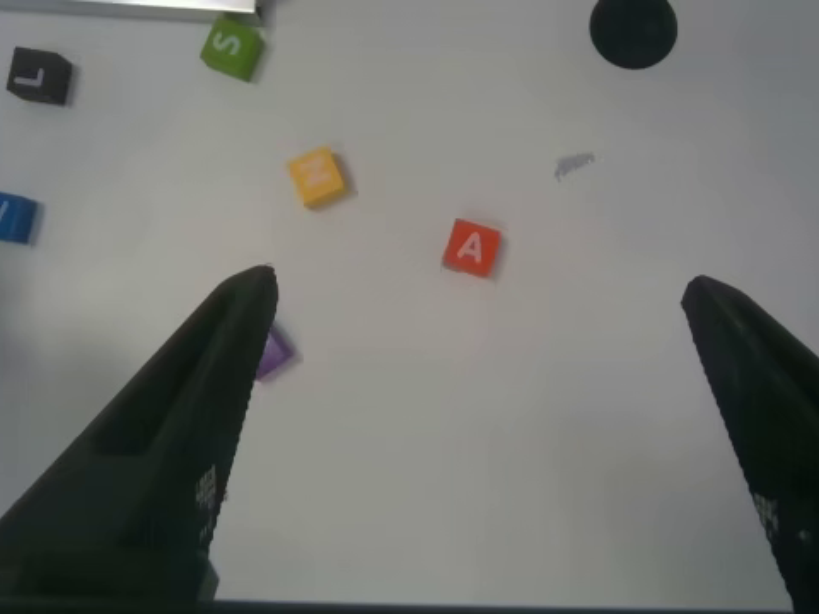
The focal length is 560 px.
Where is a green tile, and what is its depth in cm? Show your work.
Pixel: (232, 43)
Endpoints: (209, 38), (257, 59)
Size in the image = sqrt((257 - 209)^2 + (59 - 38)^2) = 52 px
Actual size: about 3.2 cm
Distance = focal length * actual size / size in the image = 560 * 3.2 / 52 = 34.5 cm
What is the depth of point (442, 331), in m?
0.357
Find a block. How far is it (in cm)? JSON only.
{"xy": [2, 212], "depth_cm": 34.8}
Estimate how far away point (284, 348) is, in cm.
34.6
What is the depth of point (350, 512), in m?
0.349
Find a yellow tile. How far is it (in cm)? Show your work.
Pixel: (313, 169)
Endpoints: (307, 154), (326, 202)
Size in the image = sqrt((326 - 307)^2 + (202 - 154)^2) = 52 px
Actual size: about 3.2 cm
Distance = focal length * actual size / size in the image = 560 * 3.2 / 52 = 34.5 cm
